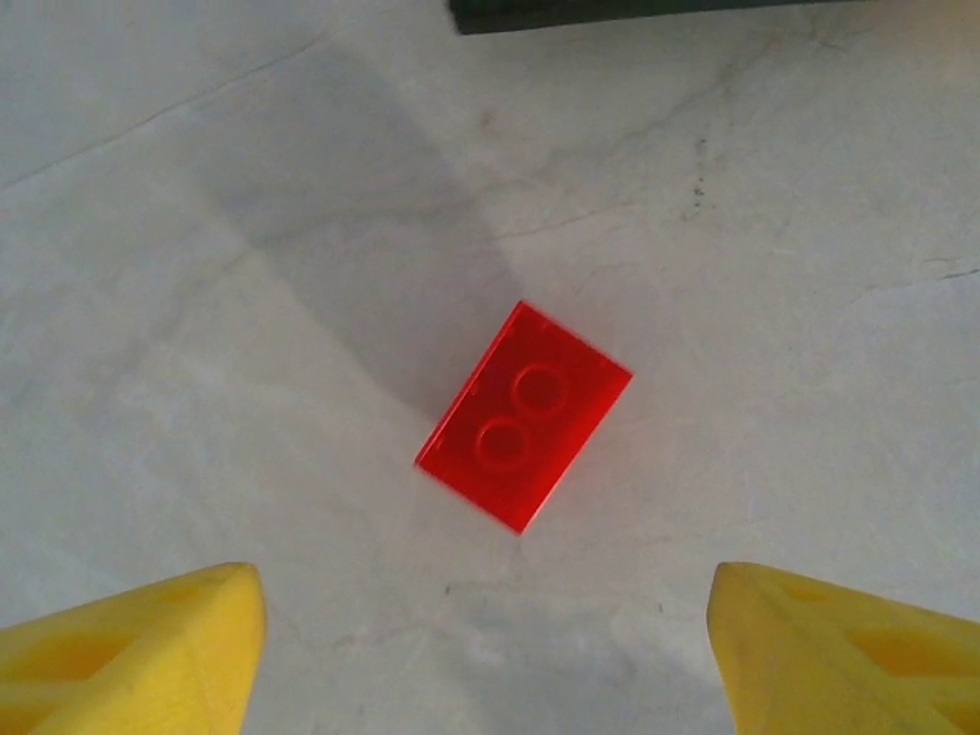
1. Give your best guess for how wide the red lego is.
A. 3 centimeters
B. 2 centimeters
A
2. What's the span of the red lego along its longest direction?
A. 9 centimeters
B. 17 centimeters
C. 5 centimeters
D. 31 centimeters
C
3. How far does the camera sit from the red lego?
A. 14 centimeters
B. 9 centimeters
A
